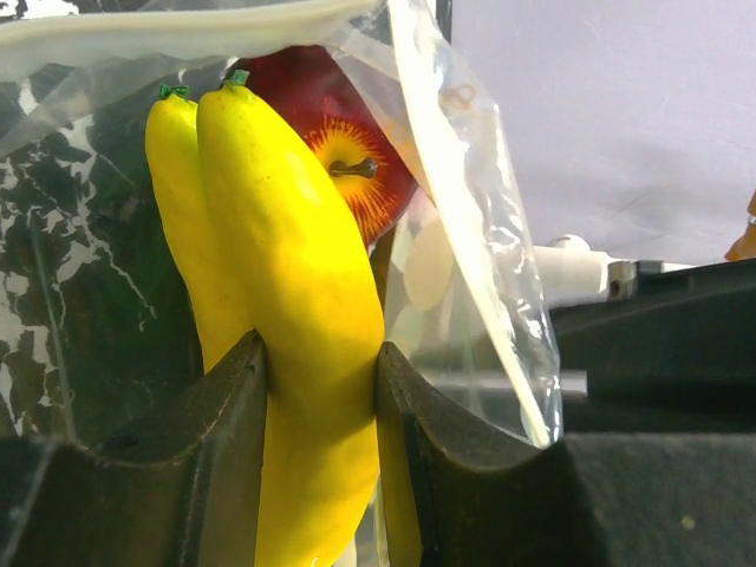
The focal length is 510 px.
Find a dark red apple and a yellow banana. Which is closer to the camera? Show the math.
Dark red apple: at (299, 79), depth ~ 14.3 cm
Yellow banana: at (285, 223), depth ~ 10.6 cm
Compare the depths: 10.6 < 14.3
Answer: yellow banana
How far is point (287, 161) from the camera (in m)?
0.105
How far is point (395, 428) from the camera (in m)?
0.097
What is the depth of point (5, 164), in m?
0.163
